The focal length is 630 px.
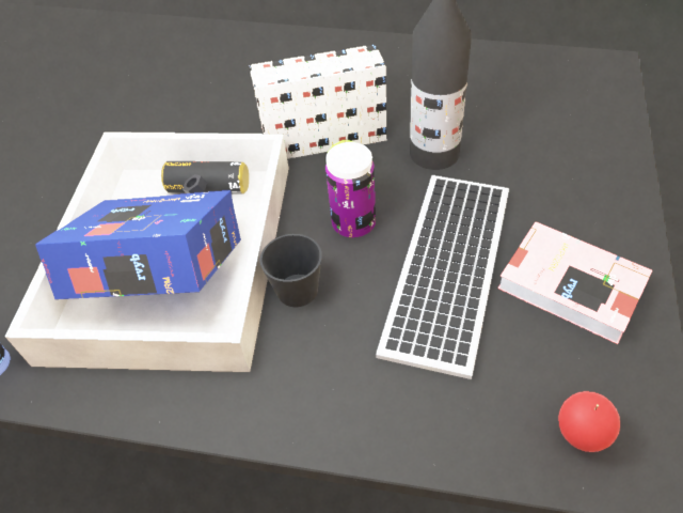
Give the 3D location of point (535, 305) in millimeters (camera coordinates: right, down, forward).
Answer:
(279, 70, 898)

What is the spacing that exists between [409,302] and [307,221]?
0.236 metres

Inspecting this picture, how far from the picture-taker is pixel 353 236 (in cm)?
99.4

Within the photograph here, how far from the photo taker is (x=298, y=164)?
3.676 ft

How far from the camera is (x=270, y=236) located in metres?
0.976

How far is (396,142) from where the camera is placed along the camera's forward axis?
1141 millimetres

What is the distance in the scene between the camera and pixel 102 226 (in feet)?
2.827

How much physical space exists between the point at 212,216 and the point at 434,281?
32.6 cm

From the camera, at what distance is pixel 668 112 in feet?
7.482

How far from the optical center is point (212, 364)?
0.854 meters

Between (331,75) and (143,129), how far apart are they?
1.317 feet

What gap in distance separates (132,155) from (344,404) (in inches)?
22.96

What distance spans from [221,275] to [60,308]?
22.9 centimetres

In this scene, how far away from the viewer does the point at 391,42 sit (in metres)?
1.348

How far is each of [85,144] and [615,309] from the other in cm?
94.6

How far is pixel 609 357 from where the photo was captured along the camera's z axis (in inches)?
32.95

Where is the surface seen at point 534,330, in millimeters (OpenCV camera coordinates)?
(269, 104, 872)

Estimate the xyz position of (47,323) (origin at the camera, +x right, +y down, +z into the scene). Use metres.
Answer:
(-0.406, 0.092, 0.906)
